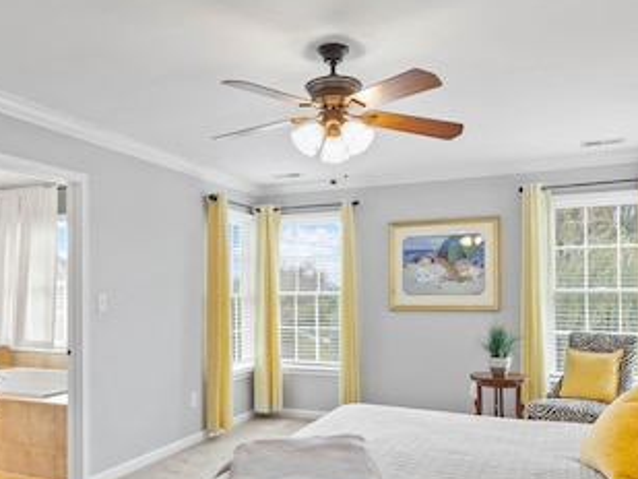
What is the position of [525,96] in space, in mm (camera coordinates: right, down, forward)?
(1196, -832, 3588)

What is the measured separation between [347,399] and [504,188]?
2453mm

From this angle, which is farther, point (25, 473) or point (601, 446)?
point (25, 473)

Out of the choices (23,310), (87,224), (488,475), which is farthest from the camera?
(23,310)

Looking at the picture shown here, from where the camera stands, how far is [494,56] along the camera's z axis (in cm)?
298

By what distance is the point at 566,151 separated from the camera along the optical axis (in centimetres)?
501

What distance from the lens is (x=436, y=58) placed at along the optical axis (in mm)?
2968

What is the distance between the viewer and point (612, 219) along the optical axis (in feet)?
17.0

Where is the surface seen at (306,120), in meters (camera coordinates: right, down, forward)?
(-0.07, -0.54, 2.72)

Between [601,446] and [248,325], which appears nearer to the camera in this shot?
[601,446]

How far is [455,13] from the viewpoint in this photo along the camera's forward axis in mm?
2499

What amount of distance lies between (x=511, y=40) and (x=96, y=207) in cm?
284

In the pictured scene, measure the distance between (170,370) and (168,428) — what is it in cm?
48

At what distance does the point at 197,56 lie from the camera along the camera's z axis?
285 centimetres

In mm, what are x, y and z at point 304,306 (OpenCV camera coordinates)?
(-176, 724, 6193)

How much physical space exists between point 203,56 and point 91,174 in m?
1.64

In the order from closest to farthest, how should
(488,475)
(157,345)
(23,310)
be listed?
(488,475) → (157,345) → (23,310)

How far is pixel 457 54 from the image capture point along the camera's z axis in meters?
2.94

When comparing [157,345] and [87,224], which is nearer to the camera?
[87,224]

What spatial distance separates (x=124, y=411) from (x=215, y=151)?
2146 mm

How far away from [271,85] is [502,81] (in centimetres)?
127

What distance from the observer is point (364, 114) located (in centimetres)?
282

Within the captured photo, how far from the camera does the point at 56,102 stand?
348cm
